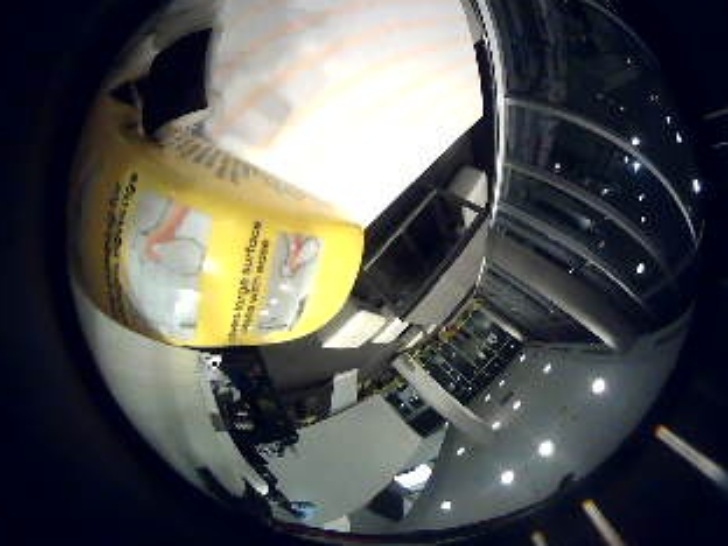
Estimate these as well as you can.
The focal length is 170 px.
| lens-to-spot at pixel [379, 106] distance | 0.23 meters |
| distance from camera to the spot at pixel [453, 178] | 1.54 meters |
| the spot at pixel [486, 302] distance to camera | 4.10 meters |
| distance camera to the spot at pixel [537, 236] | 1.96 meters |
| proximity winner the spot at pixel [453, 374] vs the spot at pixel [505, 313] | the spot at pixel [505, 313] |
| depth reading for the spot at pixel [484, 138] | 1.29 meters |
